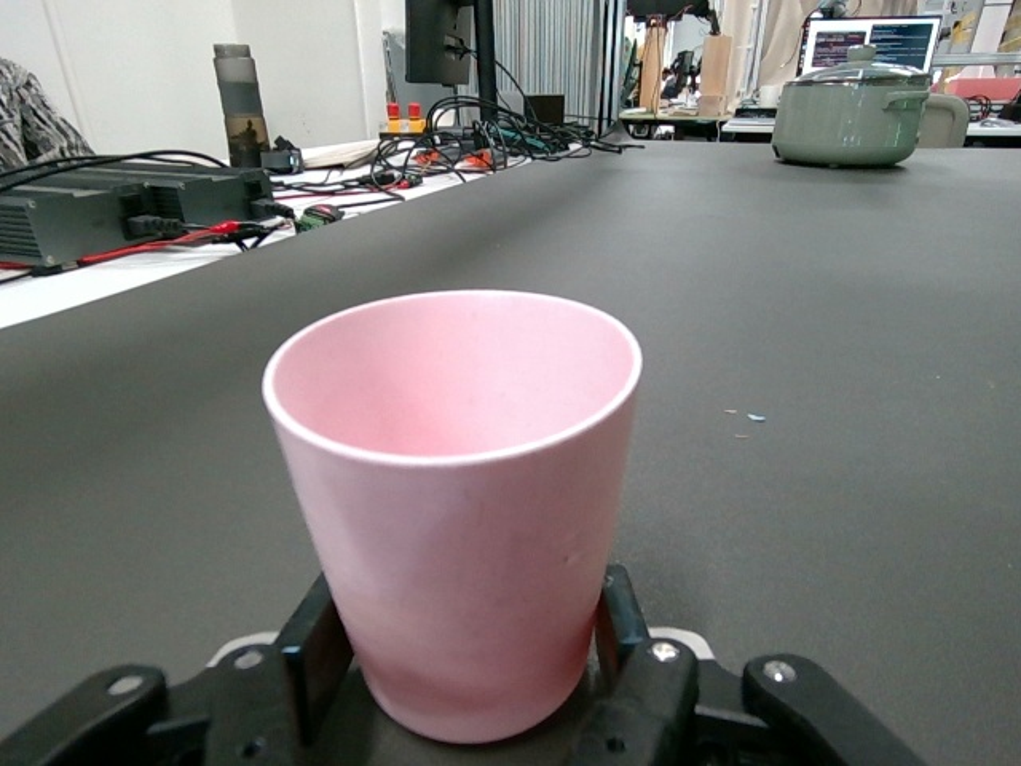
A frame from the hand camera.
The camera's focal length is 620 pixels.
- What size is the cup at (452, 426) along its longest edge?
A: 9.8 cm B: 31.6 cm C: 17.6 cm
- A
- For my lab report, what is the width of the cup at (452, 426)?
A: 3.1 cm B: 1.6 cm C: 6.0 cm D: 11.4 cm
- C
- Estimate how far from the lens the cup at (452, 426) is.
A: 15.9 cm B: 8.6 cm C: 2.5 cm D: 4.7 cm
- A
